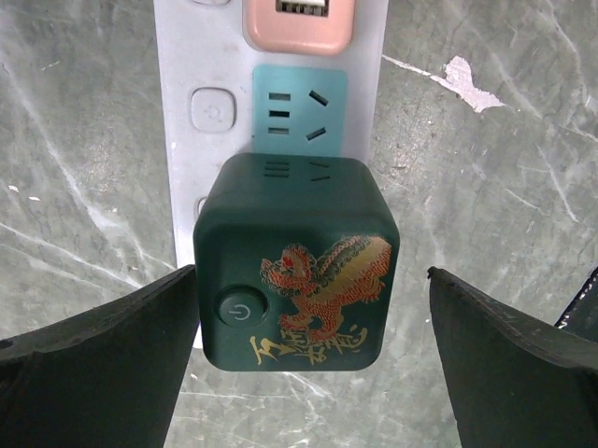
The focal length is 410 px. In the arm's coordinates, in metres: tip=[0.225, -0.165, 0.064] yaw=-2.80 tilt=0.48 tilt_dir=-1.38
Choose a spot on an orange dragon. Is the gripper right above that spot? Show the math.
Orange dragon: at (328, 282)
Spot straight below the gripper: (315, 273)
Offset right in the image ≈ 0.003 m
Offset up in the image ≈ 0.016 m (measured in the arm's xy plane; from this camera angle, the point appears below the landing spot)
Image right, in the arm's axes = (cos(yaw), sin(yaw)) = (cos(-2.80), sin(-2.80)) = (-0.942, -0.335)
Image up, in the arm's axes = (-sin(yaw), cos(yaw)) = (0.335, -0.942)
Move = offset right · image right + offset up · image up = 0.003 · (-0.942, -0.335) + 0.016 · (0.335, -0.942) = (0.003, -0.016) m
New position = tip + move = (0.225, -0.165) + (0.003, -0.016) = (0.228, -0.181) m
Distance to move = √(0.003² + (-0.016)²) = 0.016 m
Lined up (within 0.02 m)? 0.016 < 0.02, so yes
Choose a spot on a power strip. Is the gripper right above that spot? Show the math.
Power strip: at (209, 55)
Spot straight below the gripper: (315, 273)
Offset right in the image ≈ -0.035 m
Offset up in the image ≈ 0.074 m
Image right, in the arm's axes = (cos(yaw), sin(yaw)) = (cos(-2.80), sin(-2.80)) = (-0.942, -0.335)
Image up, in the arm's axes = (-sin(yaw), cos(yaw)) = (0.335, -0.942)
Move = offset right · image right + offset up · image up = -0.035 · (-0.942, -0.335) + 0.074 · (0.335, -0.942) = (0.058, -0.058) m
New position = tip + move = (0.225, -0.165) + (0.058, -0.058) = (0.283, -0.223) m
Distance to move = √(0.058² + (-0.058)²) = 0.082 m
Lined up (within 0.02 m)? 0.082 ≥ 0.02, so no
